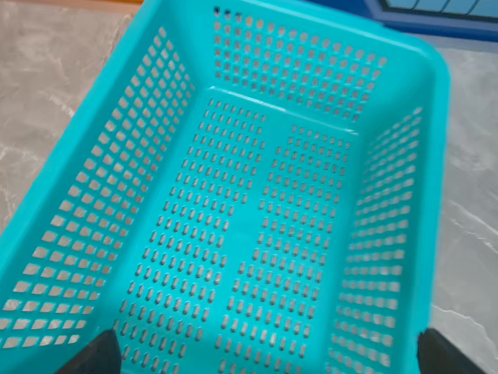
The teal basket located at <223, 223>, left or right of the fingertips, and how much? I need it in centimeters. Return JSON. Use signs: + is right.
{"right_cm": -4.9}
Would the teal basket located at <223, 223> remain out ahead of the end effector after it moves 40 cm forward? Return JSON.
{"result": false}
